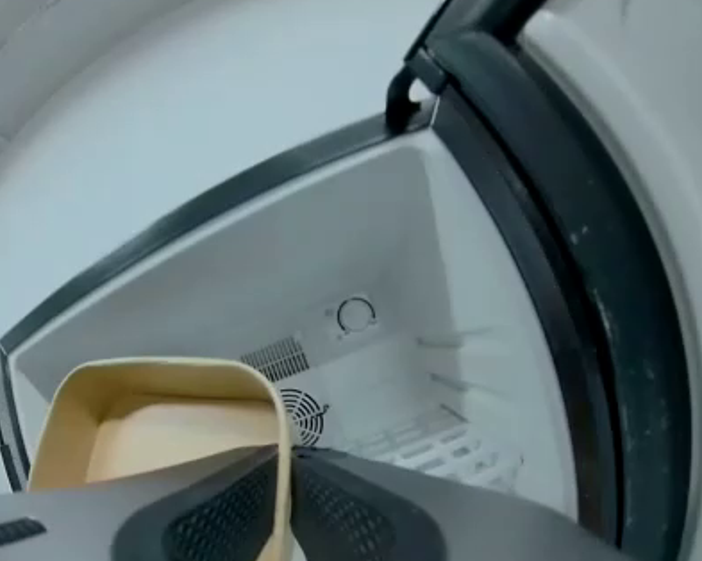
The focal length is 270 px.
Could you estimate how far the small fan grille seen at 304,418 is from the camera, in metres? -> 0.295
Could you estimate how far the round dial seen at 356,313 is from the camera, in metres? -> 0.333
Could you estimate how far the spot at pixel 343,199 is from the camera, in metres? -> 0.158
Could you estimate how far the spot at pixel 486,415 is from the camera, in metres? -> 0.184
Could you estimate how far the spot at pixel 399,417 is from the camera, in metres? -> 0.302
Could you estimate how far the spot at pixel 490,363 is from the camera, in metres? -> 0.162
